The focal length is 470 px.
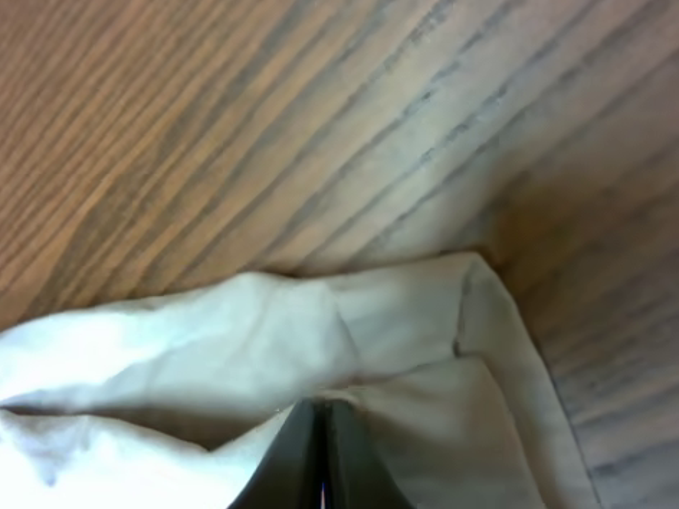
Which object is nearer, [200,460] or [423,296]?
[423,296]

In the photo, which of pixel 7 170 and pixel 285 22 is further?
pixel 7 170

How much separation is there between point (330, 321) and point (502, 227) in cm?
4.7

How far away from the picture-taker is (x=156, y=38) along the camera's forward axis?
5.09 inches

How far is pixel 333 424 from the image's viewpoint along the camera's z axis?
0.259 feet

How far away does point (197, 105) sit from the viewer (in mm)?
128

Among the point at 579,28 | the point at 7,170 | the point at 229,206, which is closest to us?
the point at 579,28

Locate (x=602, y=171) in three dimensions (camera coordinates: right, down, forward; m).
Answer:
(0.055, -0.017, 0.099)

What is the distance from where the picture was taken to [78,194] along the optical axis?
146mm

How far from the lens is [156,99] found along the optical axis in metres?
0.13

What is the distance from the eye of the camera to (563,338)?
106 mm

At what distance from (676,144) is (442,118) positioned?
0.05 metres

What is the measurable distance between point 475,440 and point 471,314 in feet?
0.10

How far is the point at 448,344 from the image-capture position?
111 mm

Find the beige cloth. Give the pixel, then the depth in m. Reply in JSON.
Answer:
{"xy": [410, 355], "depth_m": 0.114}

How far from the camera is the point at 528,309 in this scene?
0.11 m

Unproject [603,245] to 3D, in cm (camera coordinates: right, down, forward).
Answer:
(5.6, -0.2, 10.1)

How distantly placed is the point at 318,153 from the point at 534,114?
5.0 centimetres
